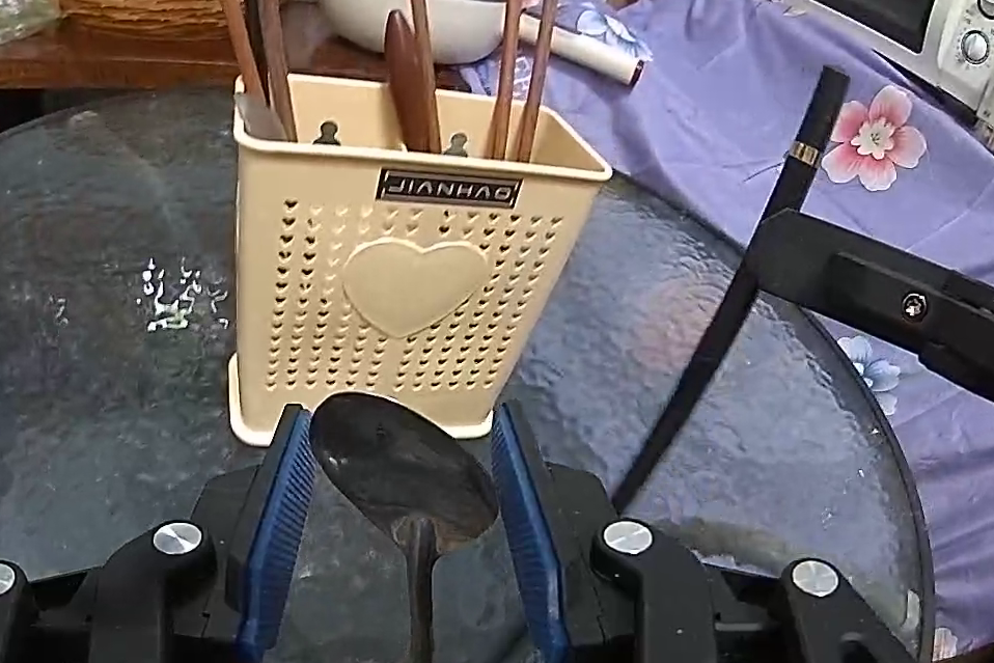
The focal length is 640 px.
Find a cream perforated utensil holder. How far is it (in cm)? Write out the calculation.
Position in the image: (409, 283)
Endpoints: (237, 259), (564, 265)
Size in pixels = √((564 - 237)² + (265 - 259)²) = 327 px
True size ≈ 13.1 cm
Depth = focal length · true size / size in pixels = 640 · 13.1 / 327 = 25.6 cm
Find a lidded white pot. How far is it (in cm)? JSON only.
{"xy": [368, 9], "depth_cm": 76.4}
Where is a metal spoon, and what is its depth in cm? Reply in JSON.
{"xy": [409, 491], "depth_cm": 11.0}
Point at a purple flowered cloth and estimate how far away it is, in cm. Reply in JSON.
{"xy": [876, 138], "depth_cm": 68.6}
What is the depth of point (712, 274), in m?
0.521
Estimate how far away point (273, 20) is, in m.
0.229
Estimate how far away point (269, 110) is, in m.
0.234
